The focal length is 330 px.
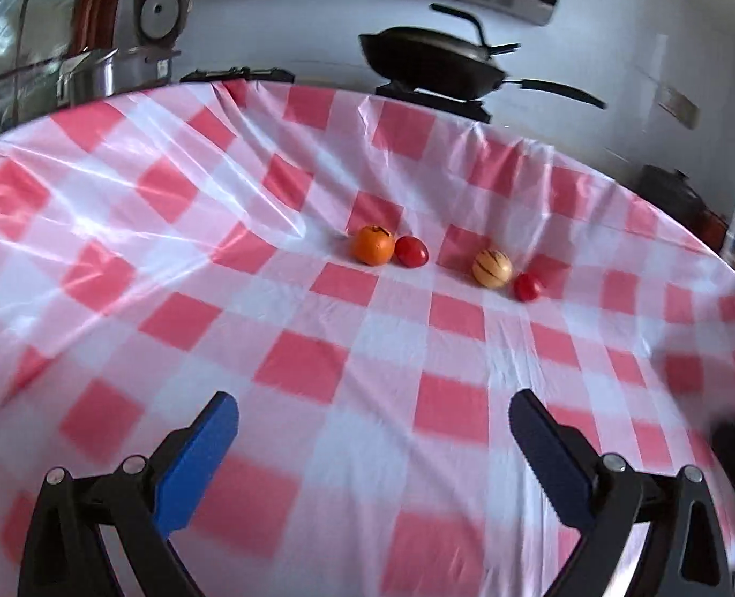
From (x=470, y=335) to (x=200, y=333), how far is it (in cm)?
23.5

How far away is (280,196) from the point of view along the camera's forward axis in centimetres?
35.8

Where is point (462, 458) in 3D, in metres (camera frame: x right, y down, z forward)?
(0.062, 0.106, 0.194)

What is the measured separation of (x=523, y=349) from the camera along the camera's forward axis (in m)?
0.291

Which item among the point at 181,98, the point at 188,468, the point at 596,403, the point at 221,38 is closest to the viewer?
the point at 188,468

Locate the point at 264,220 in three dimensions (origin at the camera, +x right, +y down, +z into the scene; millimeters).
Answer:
(-114, -86, 345)

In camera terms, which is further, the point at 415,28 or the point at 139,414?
the point at 415,28

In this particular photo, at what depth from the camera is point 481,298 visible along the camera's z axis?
34.5 cm

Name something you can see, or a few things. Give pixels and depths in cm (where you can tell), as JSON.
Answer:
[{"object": "red-and-white checked tablecloth", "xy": [291, 357], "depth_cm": 23.9}, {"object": "red tomato", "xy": [411, 251], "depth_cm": 35.5}, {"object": "dark wok", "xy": [433, 65], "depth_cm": 46.3}, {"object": "orange fruit", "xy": [372, 244], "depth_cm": 33.9}, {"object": "steel pot", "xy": [95, 76]}]

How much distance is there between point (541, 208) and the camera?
0.321m

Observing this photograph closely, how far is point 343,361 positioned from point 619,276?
1.190 feet

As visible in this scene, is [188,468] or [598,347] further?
[598,347]

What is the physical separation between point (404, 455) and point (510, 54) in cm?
95.4

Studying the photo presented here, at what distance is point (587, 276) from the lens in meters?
0.349

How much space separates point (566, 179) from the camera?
0.980 feet

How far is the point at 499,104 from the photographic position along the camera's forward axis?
2.443 ft

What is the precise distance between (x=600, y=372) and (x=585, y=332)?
0.216 ft

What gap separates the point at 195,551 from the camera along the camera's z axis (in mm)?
117
